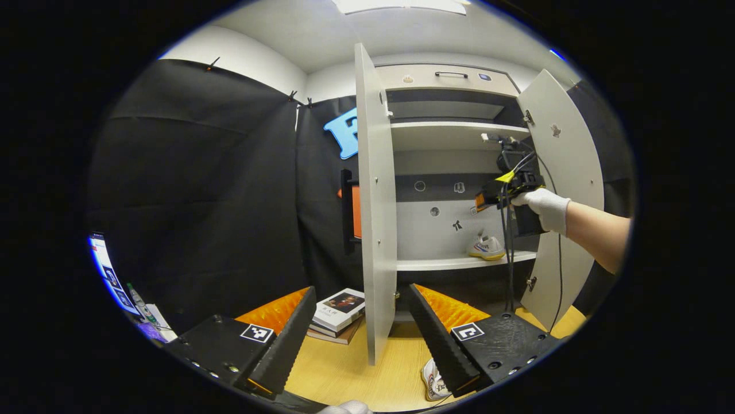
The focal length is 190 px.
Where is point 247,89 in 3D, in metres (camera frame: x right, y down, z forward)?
(-0.562, -0.640, 0.541)

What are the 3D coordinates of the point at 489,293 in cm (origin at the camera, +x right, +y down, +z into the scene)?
(44.2, 34.3, 48.7)

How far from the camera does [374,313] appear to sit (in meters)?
0.217

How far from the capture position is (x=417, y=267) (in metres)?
0.434

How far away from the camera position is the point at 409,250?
0.666m

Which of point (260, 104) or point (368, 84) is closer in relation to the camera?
point (368, 84)

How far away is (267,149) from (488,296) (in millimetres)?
1162

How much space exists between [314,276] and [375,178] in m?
0.954

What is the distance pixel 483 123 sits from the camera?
1.304ft

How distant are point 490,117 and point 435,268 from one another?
702mm

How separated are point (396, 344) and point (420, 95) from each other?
3.011ft

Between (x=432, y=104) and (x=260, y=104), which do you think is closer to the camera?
(x=432, y=104)

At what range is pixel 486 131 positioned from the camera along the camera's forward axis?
42.2 cm

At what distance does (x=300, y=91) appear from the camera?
1213mm

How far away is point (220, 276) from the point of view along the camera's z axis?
504 millimetres

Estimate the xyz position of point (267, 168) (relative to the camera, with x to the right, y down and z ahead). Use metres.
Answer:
(-0.470, -0.223, 0.761)

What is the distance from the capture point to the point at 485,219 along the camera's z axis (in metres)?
0.595

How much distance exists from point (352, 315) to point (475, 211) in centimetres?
60.2

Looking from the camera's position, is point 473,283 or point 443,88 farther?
point 473,283

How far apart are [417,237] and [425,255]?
0.284ft

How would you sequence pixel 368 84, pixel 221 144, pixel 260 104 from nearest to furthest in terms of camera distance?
pixel 368 84 → pixel 221 144 → pixel 260 104

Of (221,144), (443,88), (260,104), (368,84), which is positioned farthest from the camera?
(260,104)

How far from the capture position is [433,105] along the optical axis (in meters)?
0.529
